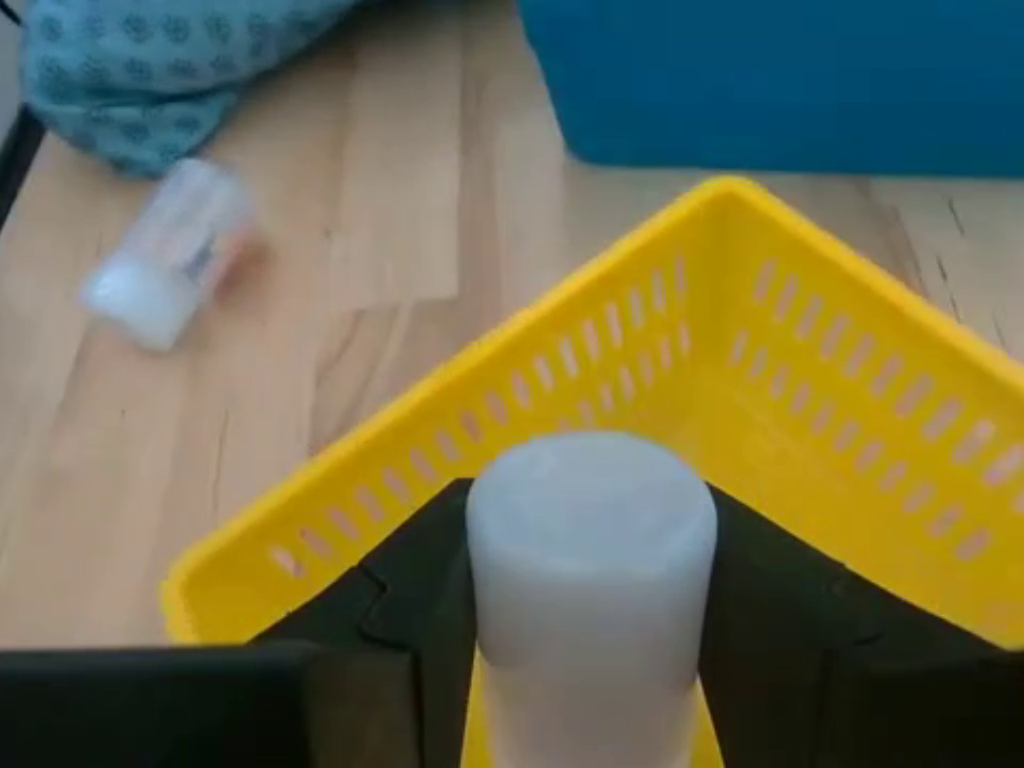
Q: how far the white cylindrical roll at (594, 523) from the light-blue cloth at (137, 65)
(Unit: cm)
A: 26.8 centimetres
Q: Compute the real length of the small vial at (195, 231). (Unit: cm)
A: 6.2 centimetres
